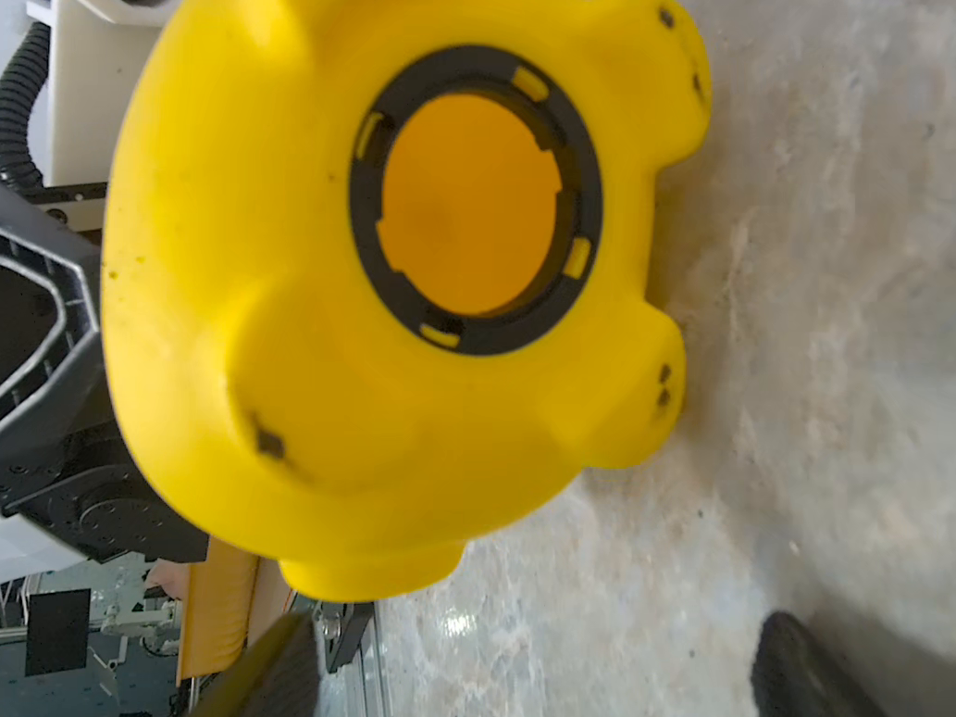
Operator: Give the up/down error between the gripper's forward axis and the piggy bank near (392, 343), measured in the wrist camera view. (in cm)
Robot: up by 4.3 centimetres
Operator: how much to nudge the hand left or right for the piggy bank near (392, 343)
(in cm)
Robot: left by 2.2 centimetres
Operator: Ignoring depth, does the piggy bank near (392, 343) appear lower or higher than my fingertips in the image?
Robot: higher
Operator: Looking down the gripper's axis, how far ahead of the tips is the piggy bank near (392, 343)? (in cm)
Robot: 1.2 centimetres
